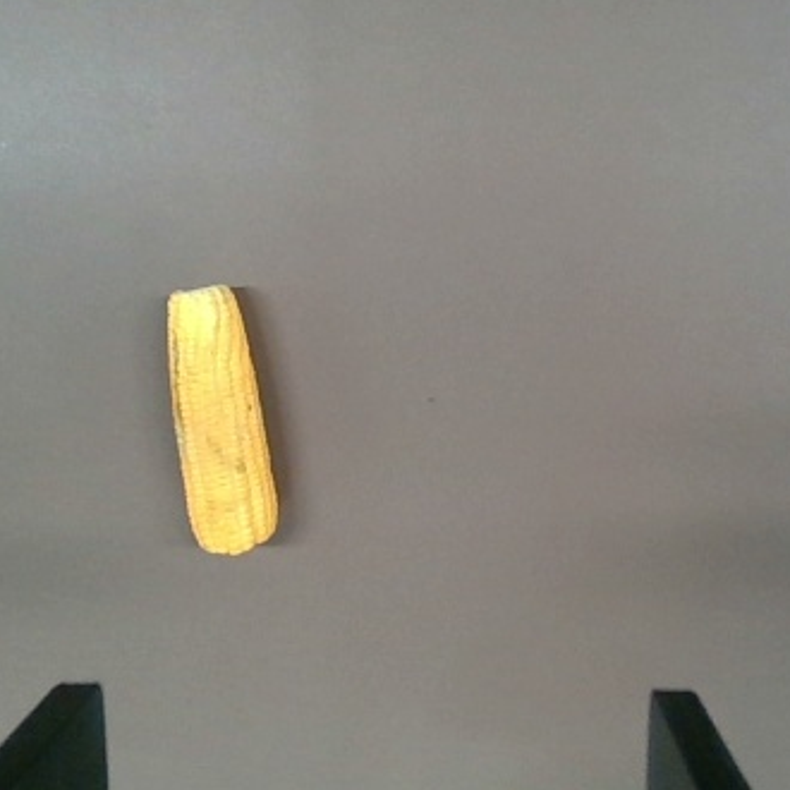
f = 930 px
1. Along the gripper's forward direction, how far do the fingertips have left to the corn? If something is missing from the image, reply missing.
approximately 36 cm
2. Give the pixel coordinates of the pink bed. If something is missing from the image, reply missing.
missing
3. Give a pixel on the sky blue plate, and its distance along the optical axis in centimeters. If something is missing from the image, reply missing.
missing
